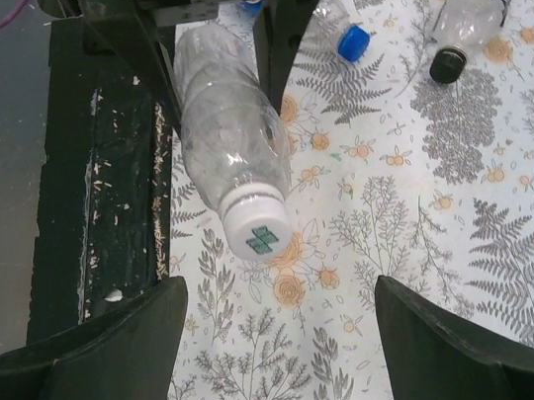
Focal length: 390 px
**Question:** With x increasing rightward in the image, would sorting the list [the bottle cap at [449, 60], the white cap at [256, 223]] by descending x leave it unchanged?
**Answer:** Yes

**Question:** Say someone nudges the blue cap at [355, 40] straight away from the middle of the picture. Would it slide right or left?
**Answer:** Right

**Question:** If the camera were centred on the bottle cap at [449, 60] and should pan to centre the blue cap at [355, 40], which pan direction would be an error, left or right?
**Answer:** Right

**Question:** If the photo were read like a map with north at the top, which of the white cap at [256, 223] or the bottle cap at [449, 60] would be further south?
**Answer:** The white cap

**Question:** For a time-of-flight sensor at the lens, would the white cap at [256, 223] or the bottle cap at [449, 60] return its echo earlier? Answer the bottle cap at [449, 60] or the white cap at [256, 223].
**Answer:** The white cap

